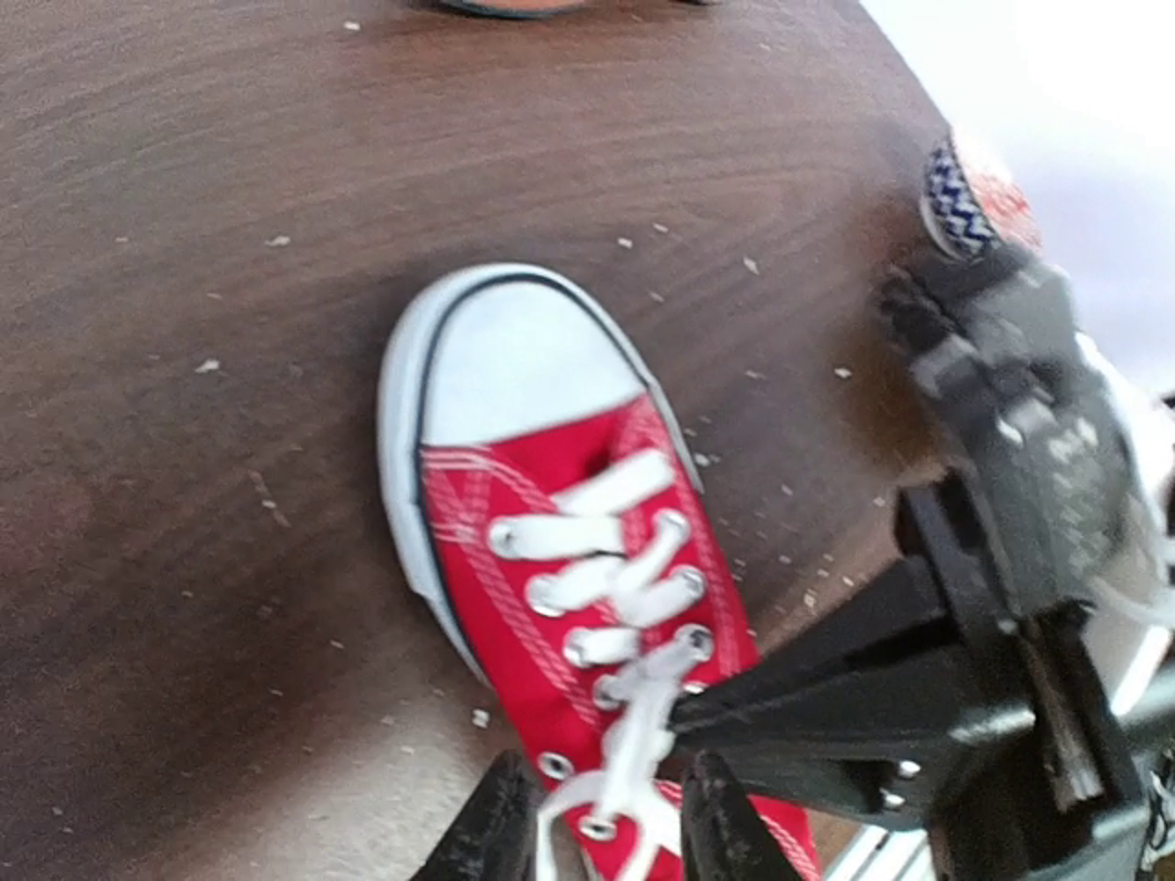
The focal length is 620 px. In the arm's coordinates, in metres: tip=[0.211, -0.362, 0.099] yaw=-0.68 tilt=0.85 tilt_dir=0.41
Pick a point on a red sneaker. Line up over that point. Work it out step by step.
Red sneaker: pixel (557, 542)
Going straight down, the gripper lands at: (467, 718)
Error right in the image ≈ 0.008 m
Error up in the image ≈ 0.048 m
Image right, in the arm's axes = (cos(yaw), sin(yaw)) = (cos(-0.68), sin(-0.68)) = (0.778, -0.629)
Image up, in the arm's axes = (-sin(yaw), cos(yaw)) = (0.629, 0.778)
Move = error right * image right + error up * image up = 0.008 * (0.778, -0.629) + 0.048 * (0.629, 0.778) = (0.036, 0.032) m
Target = tip + move = (0.211, -0.362) + (0.036, 0.032) = (0.247, -0.330) m
Length of the move = sqrt(0.036^2 + 0.032^2) = 0.048 m
Lined up before moving (within 0.02 m)? 0.048 >= 0.02, so no
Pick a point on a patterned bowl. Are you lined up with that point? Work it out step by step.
Patterned bowl: pixel (973, 206)
Going straight down, the gripper lands at: (467, 718)
Error right in the image ≈ 0.264 m
Error up in the image ≈ 0.264 m
Image right, in the arm's axes = (cos(yaw), sin(yaw)) = (cos(-0.68), sin(-0.68)) = (0.778, -0.629)
Image up, in the arm's axes = (-sin(yaw), cos(yaw)) = (0.629, 0.778)
Move = error right * image right + error up * image up = 0.264 * (0.778, -0.629) + 0.264 * (0.629, 0.778) = (0.371, 0.039) m
Target = tip + move = (0.211, -0.362) + (0.371, 0.039) = (0.582, -0.323) m
Length of the move = sqrt(0.371^2 + 0.039^2) = 0.373 m
Lined up (within 0.02 m)? 0.373 >= 0.02, so no
